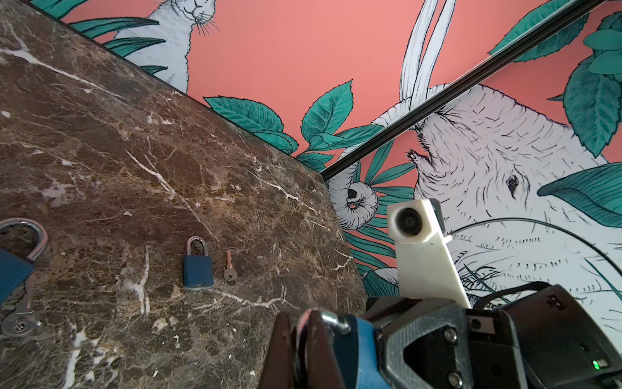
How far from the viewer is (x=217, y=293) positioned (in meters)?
0.342

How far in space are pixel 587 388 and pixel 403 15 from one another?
618 millimetres

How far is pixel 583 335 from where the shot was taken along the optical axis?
18.7 cm

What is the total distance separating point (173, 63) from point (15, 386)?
457 millimetres

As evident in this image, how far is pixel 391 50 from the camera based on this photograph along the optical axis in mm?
616

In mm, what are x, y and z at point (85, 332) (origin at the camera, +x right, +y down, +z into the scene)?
(-195, 111, 217)

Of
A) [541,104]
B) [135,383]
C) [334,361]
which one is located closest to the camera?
[334,361]

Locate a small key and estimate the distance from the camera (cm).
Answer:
(229,270), 36.9 cm

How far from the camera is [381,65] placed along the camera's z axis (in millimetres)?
644

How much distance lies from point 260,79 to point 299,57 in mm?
99

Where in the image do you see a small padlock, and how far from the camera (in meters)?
(196, 270), 0.317 meters

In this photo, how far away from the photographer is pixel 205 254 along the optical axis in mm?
342

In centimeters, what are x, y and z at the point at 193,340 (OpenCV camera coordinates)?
(-13.4, 15.4, 29.0)

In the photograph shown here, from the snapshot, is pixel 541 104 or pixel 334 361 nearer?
pixel 334 361

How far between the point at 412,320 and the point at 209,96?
1.833 ft

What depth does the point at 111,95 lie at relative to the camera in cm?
33.8

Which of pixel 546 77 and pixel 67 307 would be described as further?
pixel 546 77

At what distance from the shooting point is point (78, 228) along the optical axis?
0.243 meters

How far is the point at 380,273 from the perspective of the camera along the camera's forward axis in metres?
0.827
